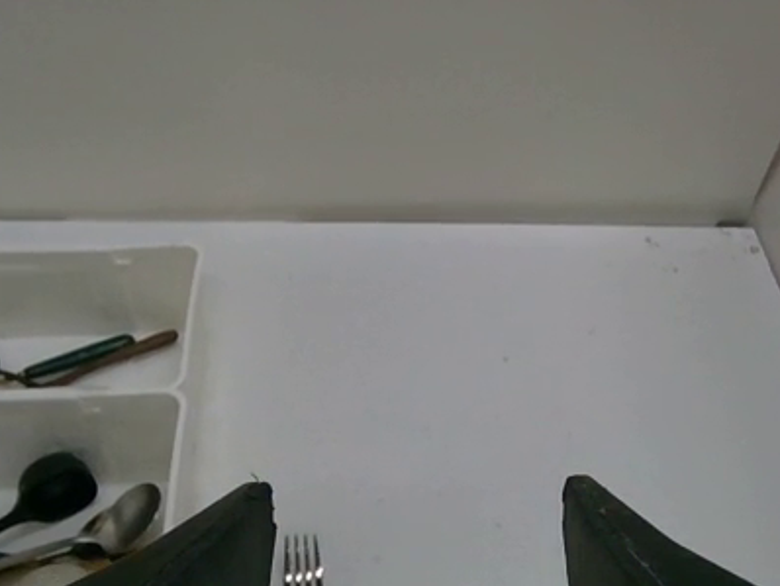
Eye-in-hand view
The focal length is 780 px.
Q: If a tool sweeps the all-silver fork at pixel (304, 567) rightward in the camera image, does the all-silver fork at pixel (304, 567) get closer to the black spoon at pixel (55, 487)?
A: no
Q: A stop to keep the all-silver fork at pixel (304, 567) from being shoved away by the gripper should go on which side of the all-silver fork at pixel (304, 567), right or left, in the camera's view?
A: left
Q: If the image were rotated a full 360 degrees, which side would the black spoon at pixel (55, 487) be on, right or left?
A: left
